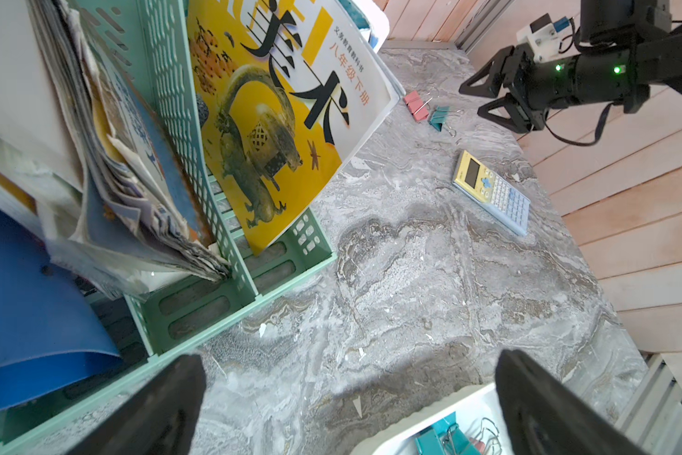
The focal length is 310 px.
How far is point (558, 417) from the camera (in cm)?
6.6
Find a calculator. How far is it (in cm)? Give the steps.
Location: (507, 204)
Endpoints: (457, 166), (528, 220)
Size in the image = sqrt((528 - 457)^2 + (220 - 166)^2) = 89 px
Actual size: about 16.4 cm
Distance = focal length * actual size / size in the image = 310 * 16.4 / 89 = 57.1 cm
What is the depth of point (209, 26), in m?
0.25
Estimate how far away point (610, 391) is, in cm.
49.9
